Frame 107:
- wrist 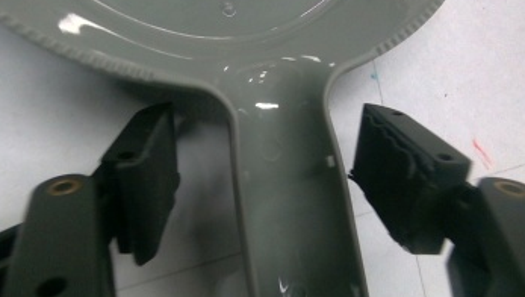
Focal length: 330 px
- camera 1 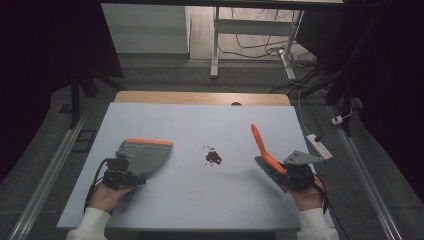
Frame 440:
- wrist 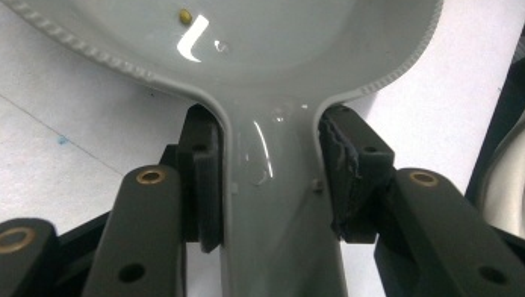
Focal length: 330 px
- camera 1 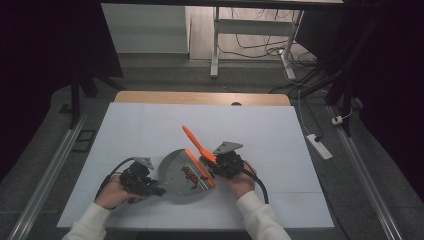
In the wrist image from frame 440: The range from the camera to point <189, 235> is 8.2 centimetres.
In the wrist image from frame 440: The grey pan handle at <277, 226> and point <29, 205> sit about 7.6 centimetres from each other.
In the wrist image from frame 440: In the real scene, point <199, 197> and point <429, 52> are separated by 15.2 centimetres, point to point.
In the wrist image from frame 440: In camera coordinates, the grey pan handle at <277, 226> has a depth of 8.6 centimetres.
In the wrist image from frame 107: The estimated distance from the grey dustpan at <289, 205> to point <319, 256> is 1.5 centimetres.
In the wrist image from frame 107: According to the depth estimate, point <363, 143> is 9.3 centimetres from the camera.
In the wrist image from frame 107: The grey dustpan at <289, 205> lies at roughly 9.0 centimetres from the camera.
